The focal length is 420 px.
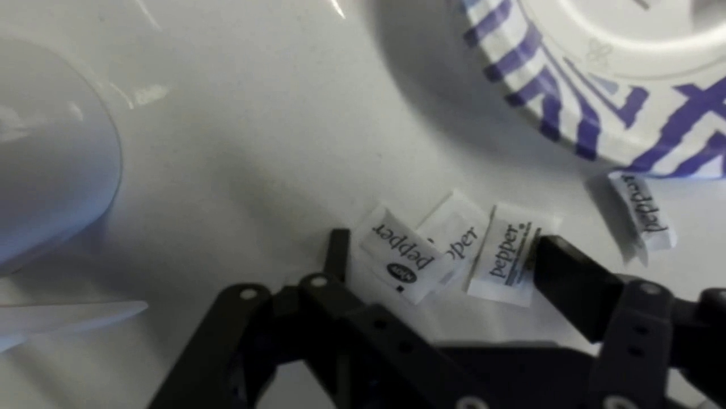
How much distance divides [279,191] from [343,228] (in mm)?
28

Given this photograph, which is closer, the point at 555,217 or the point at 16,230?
the point at 16,230

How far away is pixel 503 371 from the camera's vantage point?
0.287 ft

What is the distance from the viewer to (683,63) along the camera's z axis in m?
0.133

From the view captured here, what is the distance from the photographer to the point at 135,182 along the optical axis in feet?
0.519

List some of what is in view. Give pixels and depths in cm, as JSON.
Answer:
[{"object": "white plate", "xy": [604, 111], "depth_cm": 11.1}]

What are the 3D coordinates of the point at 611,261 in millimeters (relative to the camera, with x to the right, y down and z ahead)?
(94, 21, 160)

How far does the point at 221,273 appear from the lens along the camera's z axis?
0.170 m

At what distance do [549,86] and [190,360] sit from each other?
107 mm

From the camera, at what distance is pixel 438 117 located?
0.477 ft

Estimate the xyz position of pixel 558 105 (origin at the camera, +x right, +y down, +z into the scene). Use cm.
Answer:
(4.9, -2.6, 10.7)

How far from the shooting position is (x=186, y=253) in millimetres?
167

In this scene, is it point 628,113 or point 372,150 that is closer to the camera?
point 628,113

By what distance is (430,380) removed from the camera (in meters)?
0.074

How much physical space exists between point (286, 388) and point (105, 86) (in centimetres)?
14.2

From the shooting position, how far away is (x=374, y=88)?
0.469 feet
